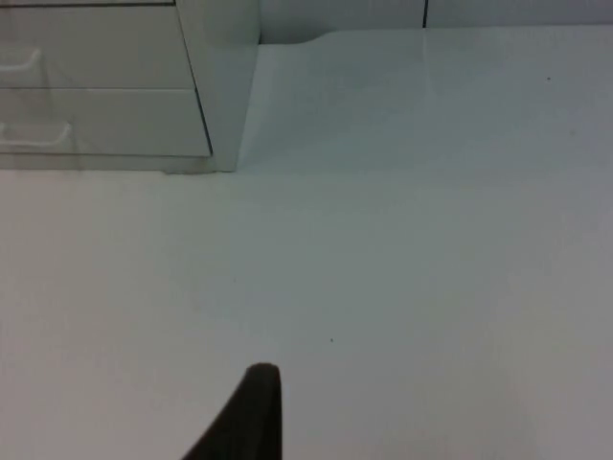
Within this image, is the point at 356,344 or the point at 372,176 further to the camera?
the point at 372,176

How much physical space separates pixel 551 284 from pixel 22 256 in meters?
0.452

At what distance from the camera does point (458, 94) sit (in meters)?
0.645

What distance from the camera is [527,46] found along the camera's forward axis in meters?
0.698

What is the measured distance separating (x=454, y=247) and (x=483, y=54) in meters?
0.307

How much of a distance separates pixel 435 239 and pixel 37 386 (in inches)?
13.38

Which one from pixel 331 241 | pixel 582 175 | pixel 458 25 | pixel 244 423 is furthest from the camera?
pixel 458 25

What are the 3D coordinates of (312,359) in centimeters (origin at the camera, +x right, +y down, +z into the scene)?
(0.5, 8.5, 44.0)

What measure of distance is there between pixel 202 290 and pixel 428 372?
0.194 m

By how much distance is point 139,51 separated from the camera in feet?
1.586

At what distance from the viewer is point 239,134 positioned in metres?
0.604

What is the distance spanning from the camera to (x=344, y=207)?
0.542 metres

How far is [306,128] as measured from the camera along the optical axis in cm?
62.0

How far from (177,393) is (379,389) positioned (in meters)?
0.147

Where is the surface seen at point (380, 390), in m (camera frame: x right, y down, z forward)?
(0.054, 0.104, 0.421)

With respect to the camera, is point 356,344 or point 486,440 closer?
point 486,440

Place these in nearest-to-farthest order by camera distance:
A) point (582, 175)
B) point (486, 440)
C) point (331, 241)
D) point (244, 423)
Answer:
point (244, 423) → point (486, 440) → point (331, 241) → point (582, 175)

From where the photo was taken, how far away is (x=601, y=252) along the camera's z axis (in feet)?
1.616

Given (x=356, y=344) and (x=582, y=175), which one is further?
(x=582, y=175)

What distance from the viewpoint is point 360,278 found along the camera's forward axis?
1.599 feet

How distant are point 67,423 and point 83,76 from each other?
28.6cm

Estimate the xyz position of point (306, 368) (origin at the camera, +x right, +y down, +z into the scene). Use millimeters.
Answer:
(1, 91, 436)

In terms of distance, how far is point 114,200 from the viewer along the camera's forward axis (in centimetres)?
56.4
